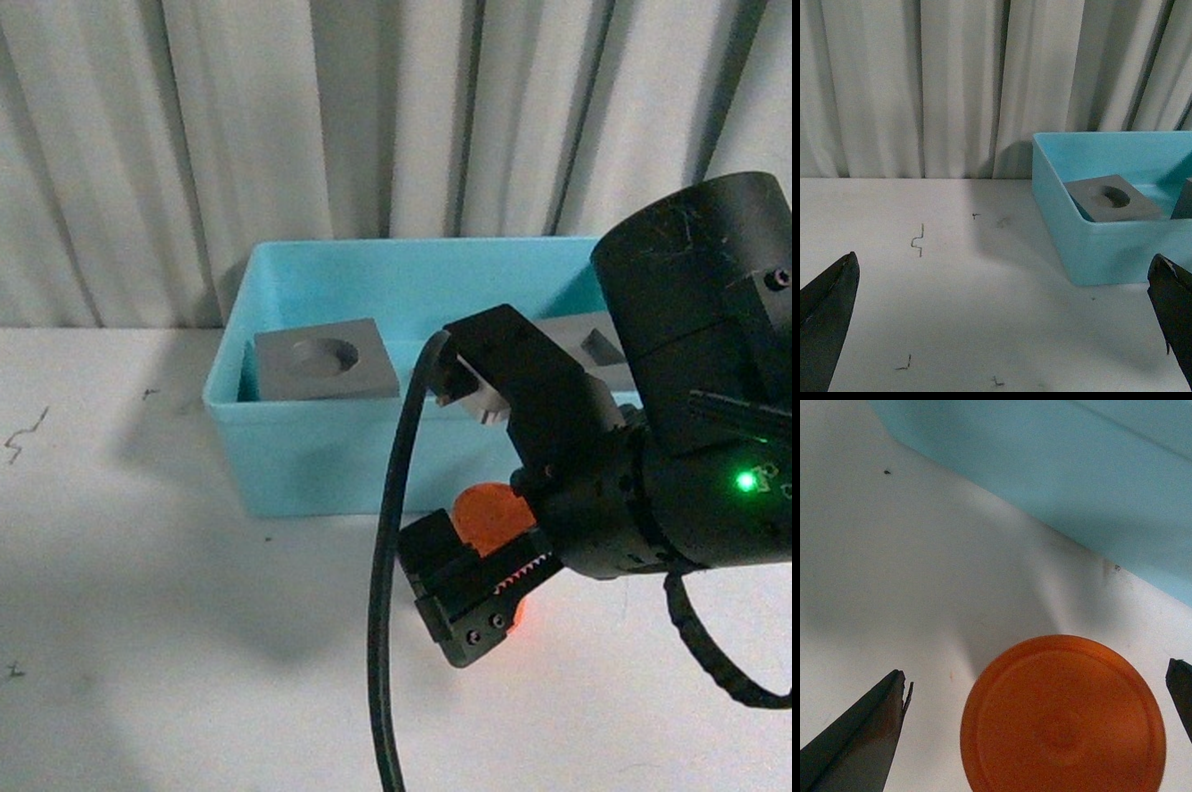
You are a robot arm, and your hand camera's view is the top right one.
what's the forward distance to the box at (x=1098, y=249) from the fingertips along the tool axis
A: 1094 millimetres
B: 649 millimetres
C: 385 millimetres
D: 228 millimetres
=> D
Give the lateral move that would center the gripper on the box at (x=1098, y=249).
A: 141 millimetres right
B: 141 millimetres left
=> A
